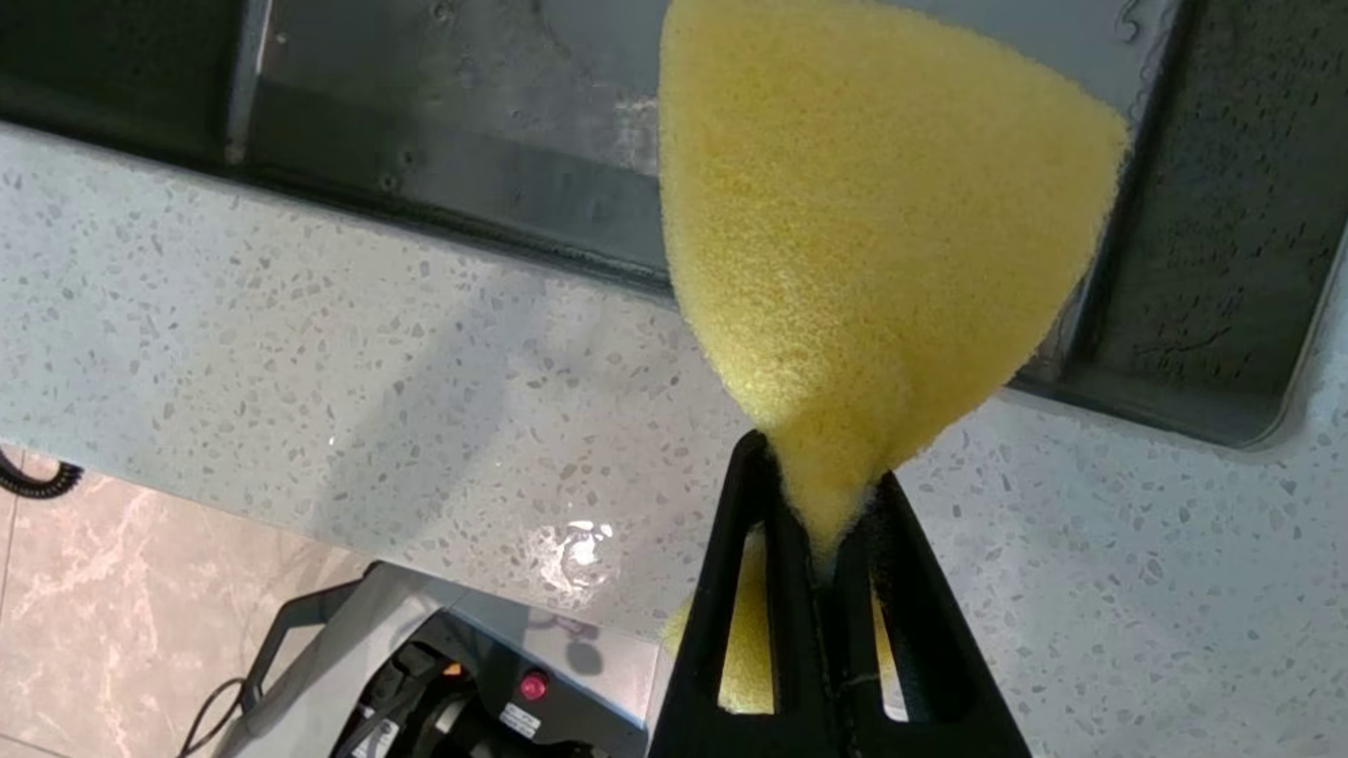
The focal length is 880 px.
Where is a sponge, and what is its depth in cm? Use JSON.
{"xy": [892, 157], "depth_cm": 9.8}
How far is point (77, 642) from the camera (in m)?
1.345
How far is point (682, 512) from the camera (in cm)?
26.4
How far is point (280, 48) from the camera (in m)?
0.492
